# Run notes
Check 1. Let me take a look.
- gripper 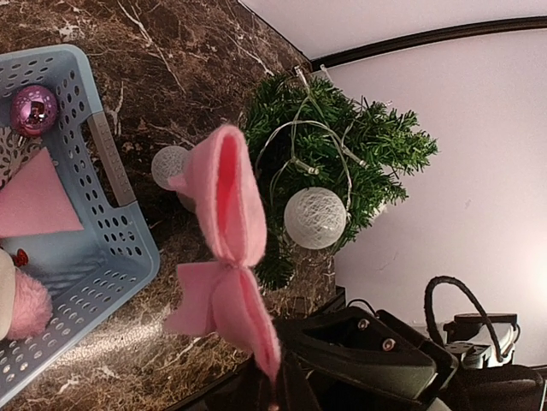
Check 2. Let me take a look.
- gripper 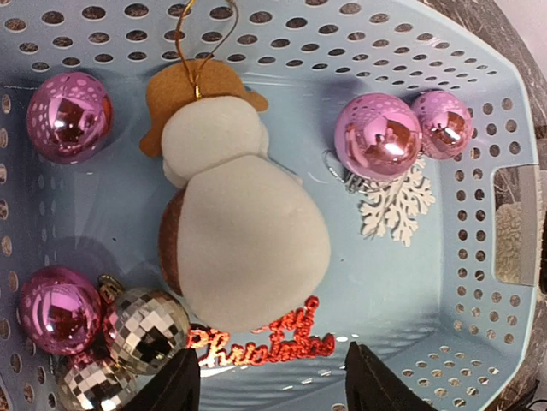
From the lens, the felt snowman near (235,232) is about 12.7 cm away.
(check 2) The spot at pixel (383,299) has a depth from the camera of 17.9 cm.
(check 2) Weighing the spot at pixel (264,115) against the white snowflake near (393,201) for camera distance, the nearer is the spot at pixel (264,115).
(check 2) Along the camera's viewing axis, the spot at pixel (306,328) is 15.7 cm out.
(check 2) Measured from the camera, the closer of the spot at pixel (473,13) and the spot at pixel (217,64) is the spot at pixel (217,64).
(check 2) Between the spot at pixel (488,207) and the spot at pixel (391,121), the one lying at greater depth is the spot at pixel (488,207).
